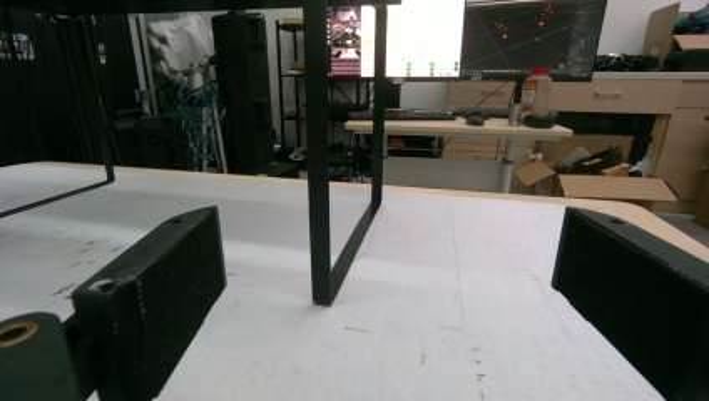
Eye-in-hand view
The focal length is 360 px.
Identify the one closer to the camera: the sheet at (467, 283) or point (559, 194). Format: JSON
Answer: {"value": "sheet at (467, 283)"}
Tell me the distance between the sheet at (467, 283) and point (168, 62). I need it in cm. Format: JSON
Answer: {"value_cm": 246.8}
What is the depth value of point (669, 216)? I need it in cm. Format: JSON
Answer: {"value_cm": 213.9}
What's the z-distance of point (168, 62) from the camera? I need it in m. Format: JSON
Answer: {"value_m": 2.205}
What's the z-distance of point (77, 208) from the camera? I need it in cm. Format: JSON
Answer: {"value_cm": 38.7}
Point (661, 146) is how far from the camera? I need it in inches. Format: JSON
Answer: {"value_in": 82.0}
